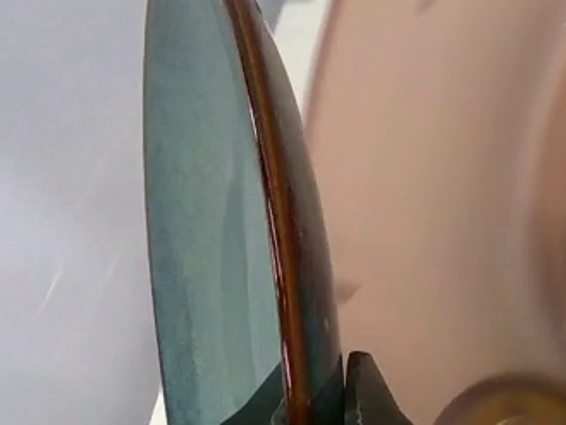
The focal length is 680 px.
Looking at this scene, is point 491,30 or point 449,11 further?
point 449,11

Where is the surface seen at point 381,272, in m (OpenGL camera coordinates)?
(0.079, -0.049, -0.537)

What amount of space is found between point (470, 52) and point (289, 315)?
459 mm

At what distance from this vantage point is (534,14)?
47.6 centimetres

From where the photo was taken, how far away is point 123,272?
0.822 m

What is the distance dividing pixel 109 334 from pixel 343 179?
380mm

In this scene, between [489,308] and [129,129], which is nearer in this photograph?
[489,308]

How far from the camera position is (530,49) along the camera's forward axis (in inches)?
18.48

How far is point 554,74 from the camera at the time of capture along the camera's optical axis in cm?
44.3

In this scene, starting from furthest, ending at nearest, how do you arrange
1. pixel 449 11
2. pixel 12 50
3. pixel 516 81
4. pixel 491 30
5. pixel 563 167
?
1. pixel 12 50
2. pixel 449 11
3. pixel 491 30
4. pixel 516 81
5. pixel 563 167

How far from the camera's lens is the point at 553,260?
40.2 cm

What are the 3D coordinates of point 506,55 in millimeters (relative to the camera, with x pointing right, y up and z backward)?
(162, 113, -488)

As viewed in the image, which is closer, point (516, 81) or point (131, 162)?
point (516, 81)

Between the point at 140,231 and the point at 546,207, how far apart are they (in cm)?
52.6

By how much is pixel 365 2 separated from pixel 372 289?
0.294 metres

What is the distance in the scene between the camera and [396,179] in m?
0.553

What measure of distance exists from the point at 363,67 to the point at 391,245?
0.628 ft

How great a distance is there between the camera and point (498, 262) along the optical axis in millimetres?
438

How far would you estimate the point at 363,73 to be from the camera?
63.9 centimetres

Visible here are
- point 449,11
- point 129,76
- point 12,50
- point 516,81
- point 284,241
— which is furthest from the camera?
point 129,76

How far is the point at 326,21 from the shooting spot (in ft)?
2.370

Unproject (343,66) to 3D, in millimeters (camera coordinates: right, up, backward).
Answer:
(60, 140, -671)
